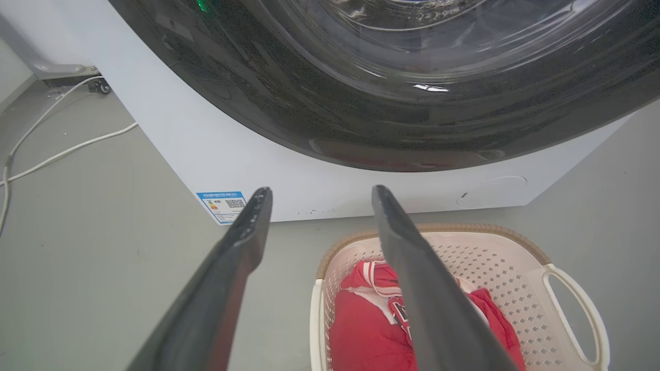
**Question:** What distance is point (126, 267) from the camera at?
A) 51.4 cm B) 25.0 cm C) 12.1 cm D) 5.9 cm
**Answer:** A

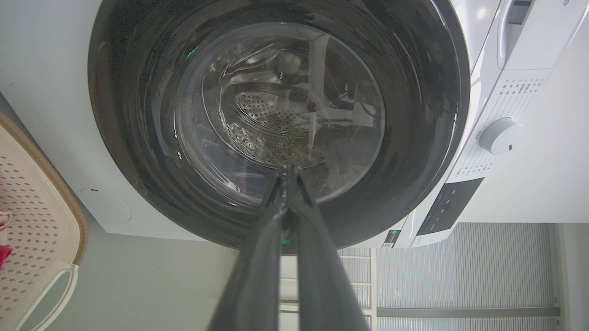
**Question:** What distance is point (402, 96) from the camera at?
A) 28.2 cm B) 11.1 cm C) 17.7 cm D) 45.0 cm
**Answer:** A

